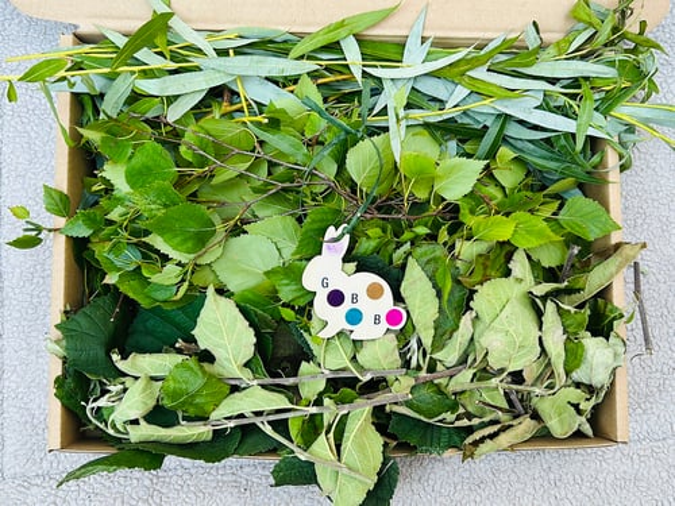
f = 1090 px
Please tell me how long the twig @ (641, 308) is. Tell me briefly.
Estimated 6.5 cm.
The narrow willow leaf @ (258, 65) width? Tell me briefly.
About 1.4 cm.
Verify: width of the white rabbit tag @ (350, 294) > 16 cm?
nope
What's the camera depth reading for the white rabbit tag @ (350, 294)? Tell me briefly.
Around 70.4 cm.
